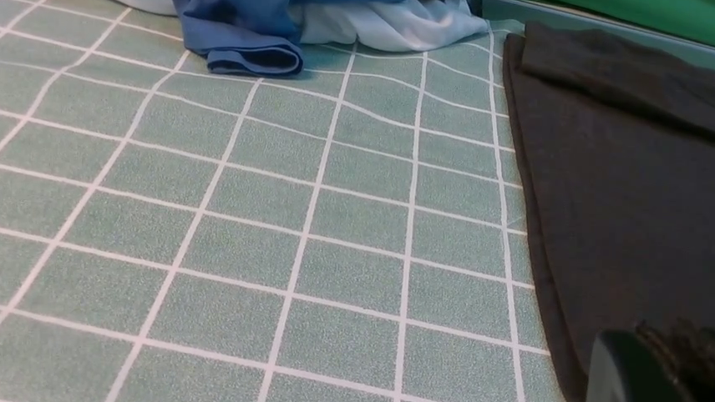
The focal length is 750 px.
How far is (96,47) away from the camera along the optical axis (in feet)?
1.44

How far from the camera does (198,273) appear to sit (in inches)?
12.29

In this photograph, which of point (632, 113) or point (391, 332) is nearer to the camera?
point (391, 332)

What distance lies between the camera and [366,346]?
299 mm

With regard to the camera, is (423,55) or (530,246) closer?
(530,246)

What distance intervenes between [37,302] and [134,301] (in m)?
0.03

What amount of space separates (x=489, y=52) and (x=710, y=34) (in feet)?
0.70

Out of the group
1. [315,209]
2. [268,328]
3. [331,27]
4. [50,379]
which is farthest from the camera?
[331,27]

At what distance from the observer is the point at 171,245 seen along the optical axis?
0.32 meters

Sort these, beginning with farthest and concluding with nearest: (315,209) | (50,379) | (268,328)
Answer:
1. (315,209)
2. (268,328)
3. (50,379)

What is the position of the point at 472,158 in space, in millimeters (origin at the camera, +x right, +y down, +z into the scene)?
(65, -25, 428)

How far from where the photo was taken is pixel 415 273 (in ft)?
1.11

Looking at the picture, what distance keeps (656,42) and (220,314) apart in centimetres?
47.2

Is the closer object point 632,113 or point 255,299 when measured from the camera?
point 255,299

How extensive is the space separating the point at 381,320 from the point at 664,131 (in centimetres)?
27.8

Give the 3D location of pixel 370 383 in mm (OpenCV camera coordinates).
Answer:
(5, 69, 286)

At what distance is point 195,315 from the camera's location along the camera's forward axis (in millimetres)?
294

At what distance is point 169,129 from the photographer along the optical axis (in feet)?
1.27

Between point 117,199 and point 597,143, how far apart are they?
28.4 centimetres

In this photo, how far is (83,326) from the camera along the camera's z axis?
279 millimetres

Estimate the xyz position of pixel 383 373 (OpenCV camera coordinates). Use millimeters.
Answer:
(10, 66, 290)

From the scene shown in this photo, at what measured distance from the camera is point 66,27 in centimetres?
44.8

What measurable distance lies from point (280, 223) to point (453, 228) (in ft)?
0.28
